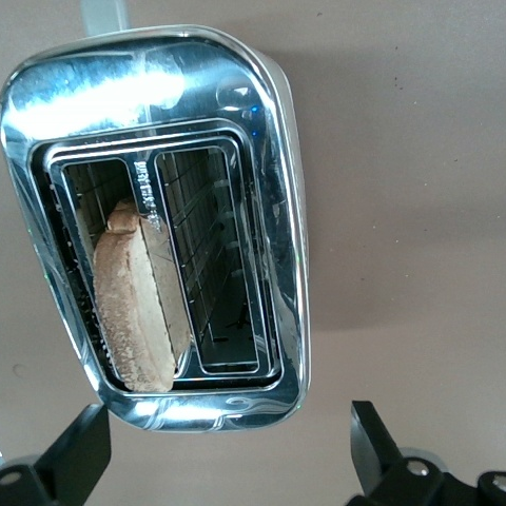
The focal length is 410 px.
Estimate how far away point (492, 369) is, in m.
0.458
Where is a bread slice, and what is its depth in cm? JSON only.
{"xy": [136, 285], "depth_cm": 20.2}
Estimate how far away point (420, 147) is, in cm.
36.7
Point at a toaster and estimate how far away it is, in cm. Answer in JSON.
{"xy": [167, 121], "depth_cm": 19.6}
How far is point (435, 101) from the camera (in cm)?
35.0
